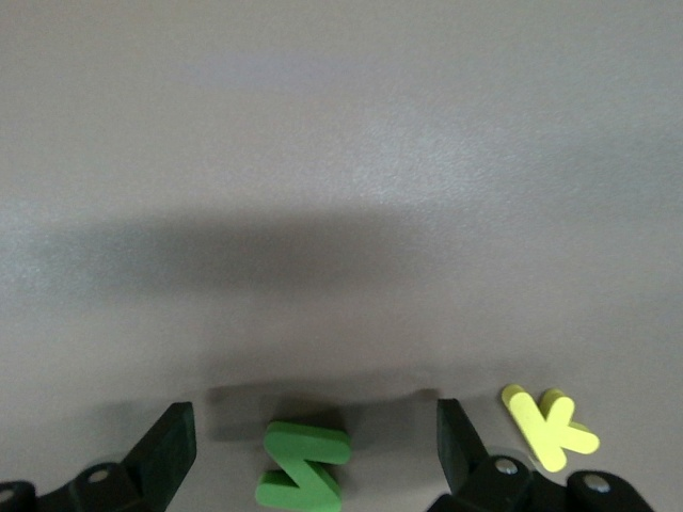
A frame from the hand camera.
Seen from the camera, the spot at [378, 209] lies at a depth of 14.6 cm.
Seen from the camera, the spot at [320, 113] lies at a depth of 14.3 cm.
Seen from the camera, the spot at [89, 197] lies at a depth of 14.4 cm.
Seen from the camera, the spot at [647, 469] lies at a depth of 15.5 cm.
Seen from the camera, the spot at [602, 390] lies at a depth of 15.2 cm.
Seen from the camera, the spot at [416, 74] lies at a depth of 14.2 cm.
